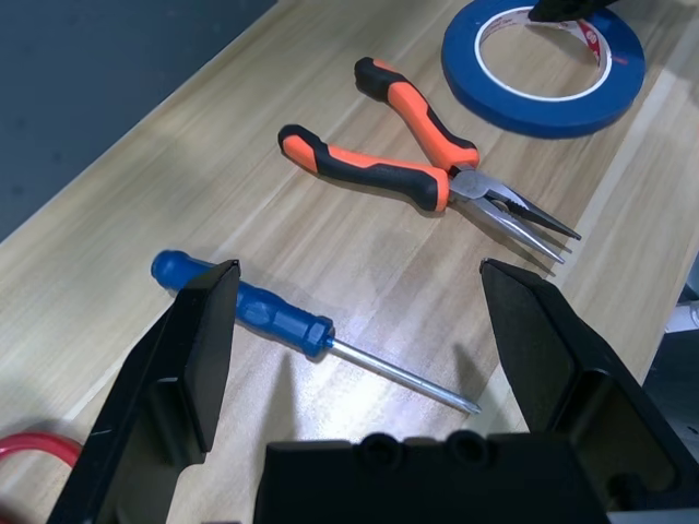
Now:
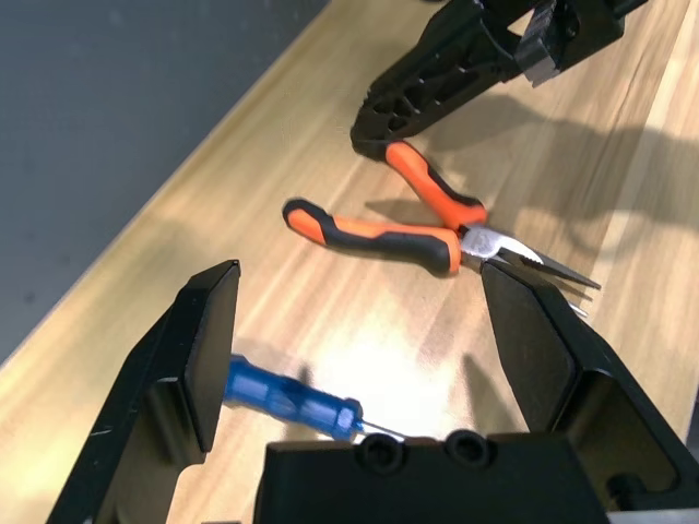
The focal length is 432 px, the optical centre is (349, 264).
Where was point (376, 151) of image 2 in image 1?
[378, 88]
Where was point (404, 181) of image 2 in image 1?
[402, 121]
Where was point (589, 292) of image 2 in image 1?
[570, 243]
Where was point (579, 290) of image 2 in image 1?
[560, 242]
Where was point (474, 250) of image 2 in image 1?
[463, 190]
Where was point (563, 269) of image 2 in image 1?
[548, 218]
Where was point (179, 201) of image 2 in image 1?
[176, 118]
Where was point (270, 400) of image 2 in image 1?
[246, 308]
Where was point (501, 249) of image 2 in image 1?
[489, 191]
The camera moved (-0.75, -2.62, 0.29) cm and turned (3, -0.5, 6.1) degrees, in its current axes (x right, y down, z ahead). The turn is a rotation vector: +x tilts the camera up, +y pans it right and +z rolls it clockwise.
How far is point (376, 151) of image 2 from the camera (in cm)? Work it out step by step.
Match in image 1: (378, 88)
Lens distortion: small
With the camera's turn undone = (378, 88) rotated by (-3, 0.5, -6.1) degrees = (364, 112)
Parallax in y = 112 - 151 = -39 px
Pixels from centre = 112 - 264 = -152 px
Depth = (focal length · move down - pixels from centre · move ahead) / parallax = (432 · (-2.62) - (-152) · 0.29) / (-39) = (-1131.84 - (-44.08)) / (-39) = -1087.76 / (-39) = 27.9 cm
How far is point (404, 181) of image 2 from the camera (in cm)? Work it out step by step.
Match in image 1: (402, 121)
Lens distortion: small
With the camera's turn undone = (402, 121) rotated by (-3, 0.5, -6.1) degrees = (391, 141)
Parallax in y = 141 - 181 = -40 px
Pixels from centre = 141 - 264 = -123 px
Depth = (focal length · move down - pixels from centre · move ahead) / parallax = (432 · (-2.62) - (-123) · 0.29) / (-40) = (-1131.84 - (-35.67)) / (-40) = -1096.17 / (-40) = 27.4 cm
